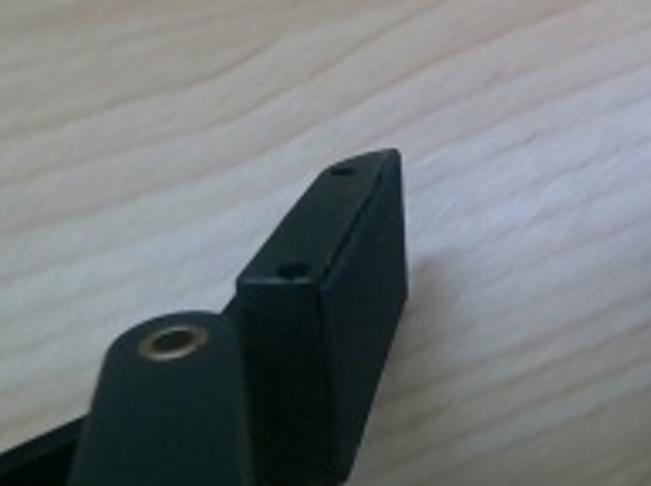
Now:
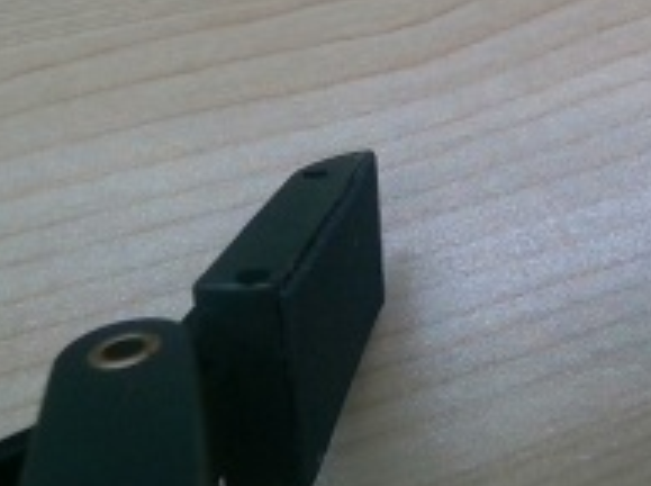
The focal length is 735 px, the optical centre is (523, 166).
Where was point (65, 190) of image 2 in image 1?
out of view
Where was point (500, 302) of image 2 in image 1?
hidden
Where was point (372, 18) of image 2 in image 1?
[188, 112]
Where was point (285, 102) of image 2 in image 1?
[93, 216]
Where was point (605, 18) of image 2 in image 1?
[432, 97]
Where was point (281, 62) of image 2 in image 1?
[91, 169]
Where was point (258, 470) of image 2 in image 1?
on the gripper
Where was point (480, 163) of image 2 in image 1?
hidden
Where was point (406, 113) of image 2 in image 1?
[220, 220]
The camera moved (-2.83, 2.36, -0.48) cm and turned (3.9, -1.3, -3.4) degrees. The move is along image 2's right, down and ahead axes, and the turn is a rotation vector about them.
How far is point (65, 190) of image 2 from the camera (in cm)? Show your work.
Match in image 1: out of view, so can't triangulate
Depth ≈ 11.9 cm
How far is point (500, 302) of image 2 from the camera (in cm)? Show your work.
Match in image 1: hidden, so can't triangulate
Depth ≈ 11.1 cm
